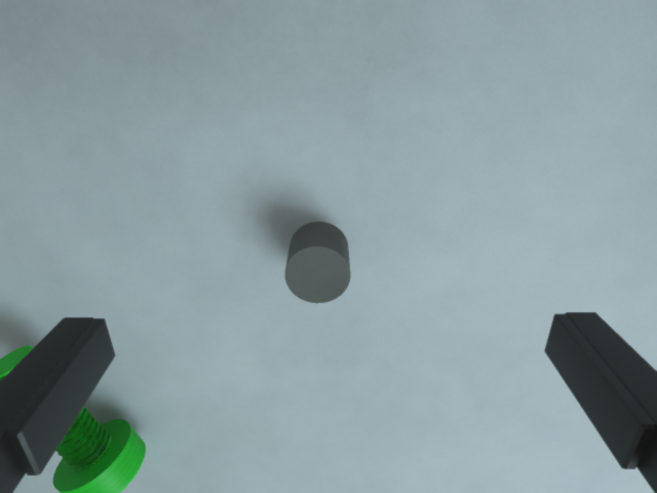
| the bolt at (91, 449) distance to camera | 20.1 centimeters |
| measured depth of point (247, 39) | 14.6 centimeters |
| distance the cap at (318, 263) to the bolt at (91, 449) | 14.2 centimeters |
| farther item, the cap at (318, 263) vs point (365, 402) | Point (365, 402) |
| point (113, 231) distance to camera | 17.8 centimeters |
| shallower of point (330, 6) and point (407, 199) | Point (330, 6) |
